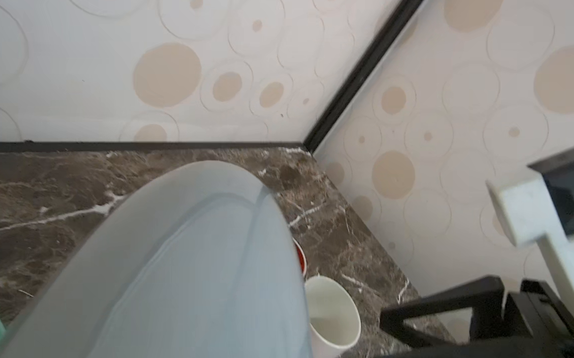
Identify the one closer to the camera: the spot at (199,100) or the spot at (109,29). spot at (109,29)
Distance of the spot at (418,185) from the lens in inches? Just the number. 29.0
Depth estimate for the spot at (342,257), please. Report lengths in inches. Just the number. 24.2
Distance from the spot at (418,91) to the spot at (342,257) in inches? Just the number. 14.9
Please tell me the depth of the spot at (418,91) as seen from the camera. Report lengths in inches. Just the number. 28.5
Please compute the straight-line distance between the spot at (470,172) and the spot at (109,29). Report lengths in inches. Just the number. 25.6
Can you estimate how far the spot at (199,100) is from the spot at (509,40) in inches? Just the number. 22.3
